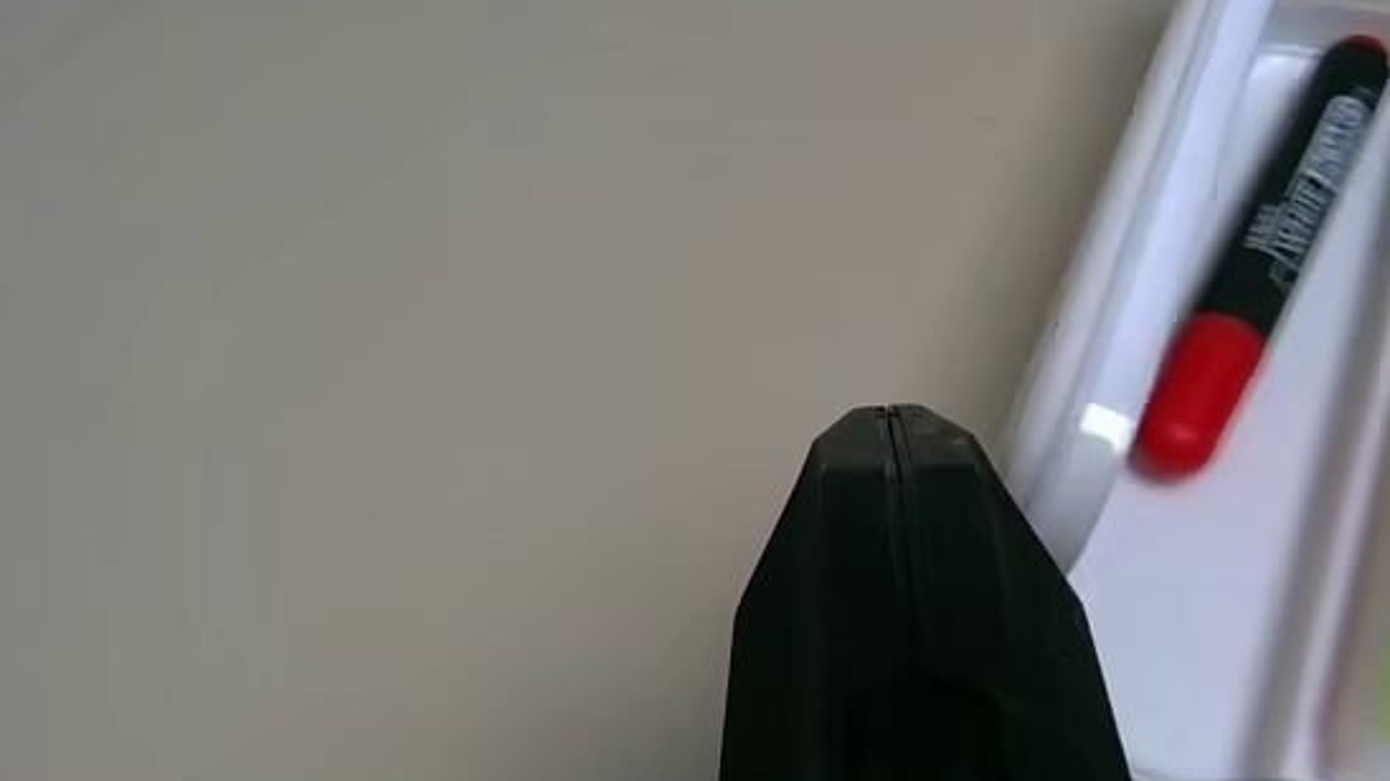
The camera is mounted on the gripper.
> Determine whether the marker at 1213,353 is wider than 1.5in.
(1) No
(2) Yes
1
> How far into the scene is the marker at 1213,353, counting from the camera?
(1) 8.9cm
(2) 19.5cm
2
